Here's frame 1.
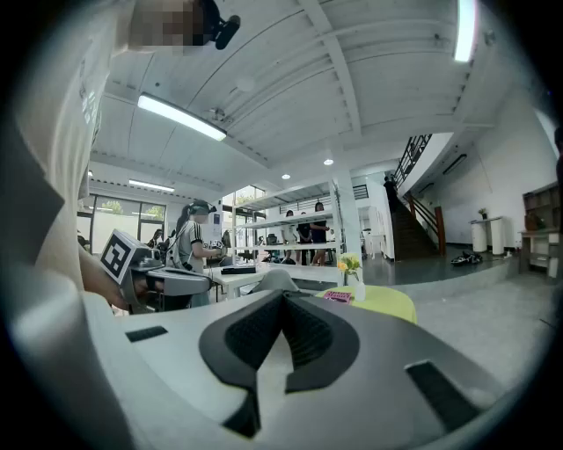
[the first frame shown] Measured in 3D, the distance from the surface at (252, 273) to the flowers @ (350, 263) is 1.10 m.
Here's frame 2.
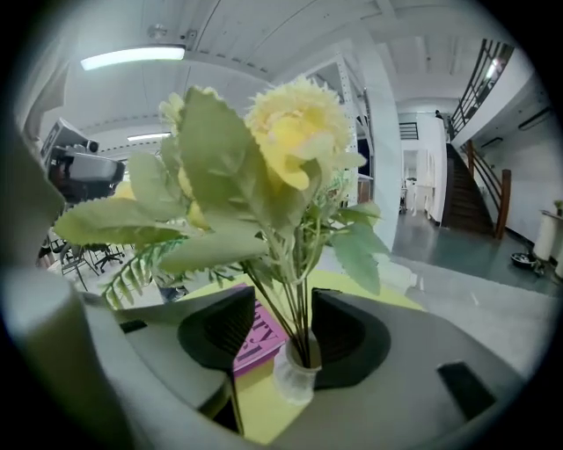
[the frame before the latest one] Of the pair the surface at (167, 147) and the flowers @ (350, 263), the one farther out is the surface at (167, 147).
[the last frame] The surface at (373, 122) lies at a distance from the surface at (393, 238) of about 1.01 m.
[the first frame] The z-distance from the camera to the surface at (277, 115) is 1.67 m.
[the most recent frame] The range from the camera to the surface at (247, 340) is 0.15 m.
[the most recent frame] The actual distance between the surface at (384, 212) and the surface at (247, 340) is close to 1.25 m.
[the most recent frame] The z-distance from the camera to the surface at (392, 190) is 0.88 m.
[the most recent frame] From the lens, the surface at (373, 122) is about 0.82 m away.
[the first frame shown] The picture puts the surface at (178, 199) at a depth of 4.41 m.
